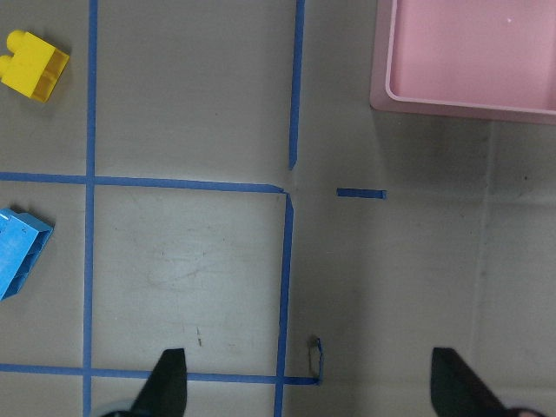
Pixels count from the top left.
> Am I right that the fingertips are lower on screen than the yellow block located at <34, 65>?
Yes.
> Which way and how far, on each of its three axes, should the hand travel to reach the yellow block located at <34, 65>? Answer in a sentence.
The yellow block located at <34, 65> is 283 mm left, 183 mm up and 298 mm forward.
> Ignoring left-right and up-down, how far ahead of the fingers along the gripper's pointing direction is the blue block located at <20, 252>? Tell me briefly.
About 288 mm along the axis.
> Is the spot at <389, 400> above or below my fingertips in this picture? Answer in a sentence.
The spot at <389, 400> appears below the fingertips in the picture.
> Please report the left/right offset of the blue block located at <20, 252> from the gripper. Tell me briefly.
About 307 mm left, I think.
